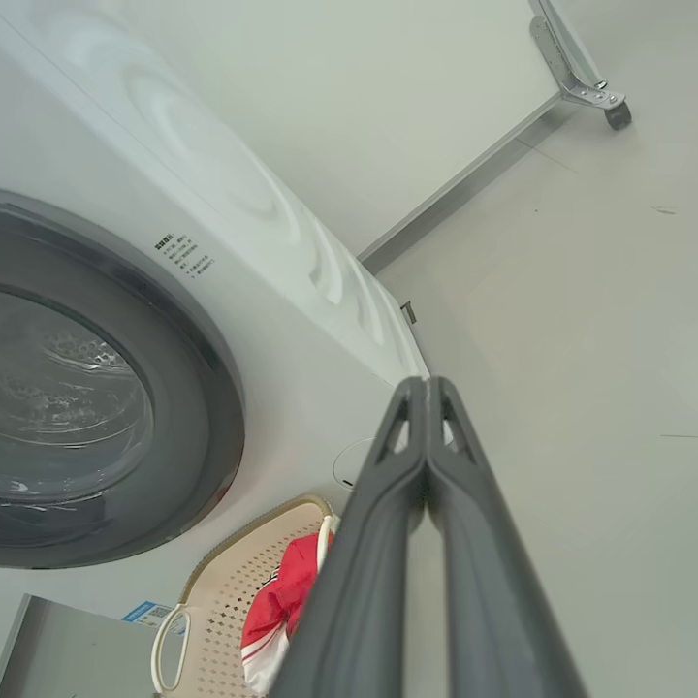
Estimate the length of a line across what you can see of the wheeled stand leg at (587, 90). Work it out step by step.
Real span ≈ 26.9 cm
Edge pixels: (531, 34), (624, 127)
Apparent span = √((624 − 531)² + (127 − 34)²) = 132 px
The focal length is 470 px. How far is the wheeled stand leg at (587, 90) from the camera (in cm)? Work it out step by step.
Distance from the camera = focal length × real span ÷ apparent span = 470 × 26.9 ÷ 132 = 95.8 cm
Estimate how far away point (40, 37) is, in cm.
38.4
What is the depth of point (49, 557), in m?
0.61
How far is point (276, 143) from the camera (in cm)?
97.2
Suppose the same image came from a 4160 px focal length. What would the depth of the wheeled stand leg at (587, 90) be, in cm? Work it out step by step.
Distance from the camera = focal length × real span ÷ apparent span = 4160 × 26.9 ÷ 132 = 847.8 cm
